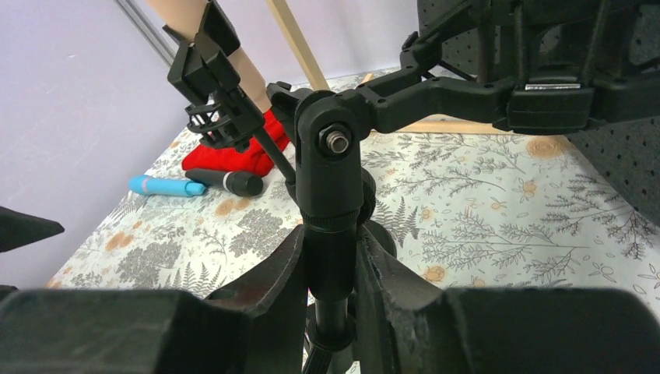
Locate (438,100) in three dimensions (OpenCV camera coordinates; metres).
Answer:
(0.044, -0.037, 0.139)

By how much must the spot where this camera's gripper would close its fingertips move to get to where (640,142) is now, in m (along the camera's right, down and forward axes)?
(0.238, -0.056, 0.108)

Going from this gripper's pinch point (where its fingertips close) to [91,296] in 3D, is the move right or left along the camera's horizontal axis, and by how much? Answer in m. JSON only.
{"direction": "left", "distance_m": 0.024}

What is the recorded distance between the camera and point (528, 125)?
0.13 metres

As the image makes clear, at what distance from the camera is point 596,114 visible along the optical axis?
0.12 meters

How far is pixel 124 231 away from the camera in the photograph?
2.274 ft

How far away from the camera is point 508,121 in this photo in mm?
133

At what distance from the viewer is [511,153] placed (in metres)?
0.41

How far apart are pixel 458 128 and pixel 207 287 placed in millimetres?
424

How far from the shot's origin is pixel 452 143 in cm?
46.9

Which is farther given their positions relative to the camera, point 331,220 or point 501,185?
point 501,185

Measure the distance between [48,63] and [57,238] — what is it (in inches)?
14.88

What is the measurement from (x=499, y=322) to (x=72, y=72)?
972 mm

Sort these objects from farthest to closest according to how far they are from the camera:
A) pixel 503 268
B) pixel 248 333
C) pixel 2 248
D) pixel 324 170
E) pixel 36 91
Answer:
pixel 36 91, pixel 2 248, pixel 503 268, pixel 324 170, pixel 248 333

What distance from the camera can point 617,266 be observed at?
29.1cm

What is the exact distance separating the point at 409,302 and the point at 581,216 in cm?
35.5

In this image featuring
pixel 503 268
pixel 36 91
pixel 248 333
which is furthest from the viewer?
pixel 36 91

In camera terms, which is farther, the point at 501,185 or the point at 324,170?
the point at 501,185

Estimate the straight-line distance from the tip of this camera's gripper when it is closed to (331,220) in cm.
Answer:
4.0

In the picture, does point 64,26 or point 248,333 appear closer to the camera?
point 248,333

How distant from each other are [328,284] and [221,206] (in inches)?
20.45

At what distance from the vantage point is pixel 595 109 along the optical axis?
122 mm

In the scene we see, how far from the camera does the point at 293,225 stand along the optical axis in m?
0.49

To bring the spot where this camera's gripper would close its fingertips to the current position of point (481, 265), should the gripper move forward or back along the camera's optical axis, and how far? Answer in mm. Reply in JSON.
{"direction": "forward", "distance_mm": 192}

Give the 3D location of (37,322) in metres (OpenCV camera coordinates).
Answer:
(-0.028, 0.013, 0.032)

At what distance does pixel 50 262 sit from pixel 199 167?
1.316 feet

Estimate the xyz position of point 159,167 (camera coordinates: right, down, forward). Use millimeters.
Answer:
(-429, -57, 828)
